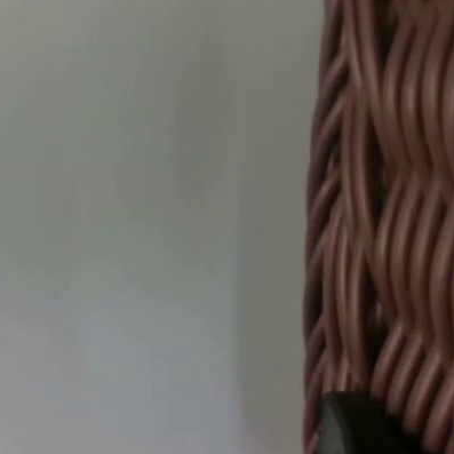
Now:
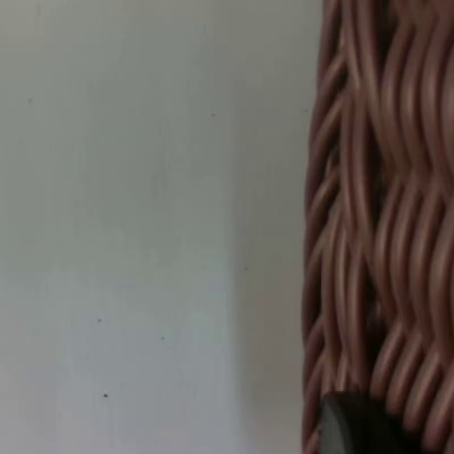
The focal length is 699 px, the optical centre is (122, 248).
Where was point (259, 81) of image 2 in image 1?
[280, 252]
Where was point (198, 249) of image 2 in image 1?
[212, 424]
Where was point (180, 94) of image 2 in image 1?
[201, 269]
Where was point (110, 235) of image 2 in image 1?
[124, 415]
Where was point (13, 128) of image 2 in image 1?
[31, 314]
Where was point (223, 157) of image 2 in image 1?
[242, 329]
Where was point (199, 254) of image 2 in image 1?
[213, 429]
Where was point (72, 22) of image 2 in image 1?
[97, 204]
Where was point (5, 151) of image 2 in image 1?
[21, 338]
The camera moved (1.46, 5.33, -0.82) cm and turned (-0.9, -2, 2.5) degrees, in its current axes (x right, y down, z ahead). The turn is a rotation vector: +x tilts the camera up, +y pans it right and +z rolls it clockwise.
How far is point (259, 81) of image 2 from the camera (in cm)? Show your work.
In image 1: (280, 252)
Lens distortion: small
Corrected for the turn = (280, 252) rotated by (0.9, 2, -2.5) degrees = (306, 234)
Shift in y = 234 - 81 = 153 px
Pixels from centre = 234 - 248 = -14 px
Depth = (focal length * move down - pixels from centre * move ahead) / shift = (699 * 5.33 - (-14) * (-0.82)) / 153 = (3725.67 - 11.48) / 153 = 3714.19 / 153 = 24.3 cm
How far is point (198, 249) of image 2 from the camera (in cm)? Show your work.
In image 1: (212, 424)
Lens distortion: small
Corrected for the turn = (212, 424) rotated by (0.9, 2, -2.5) degrees = (244, 409)
Shift in y = 409 - 249 = 160 px
Pixels from centre = 409 - 248 = 161 px
Depth = (focal length * move down - pixels from centre * move ahead) / shift = (699 * 5.33 - 161 * (-0.82)) / 160 = (3725.67 - (-132.02)) / 160 = 3857.69 / 160 = 24.1 cm
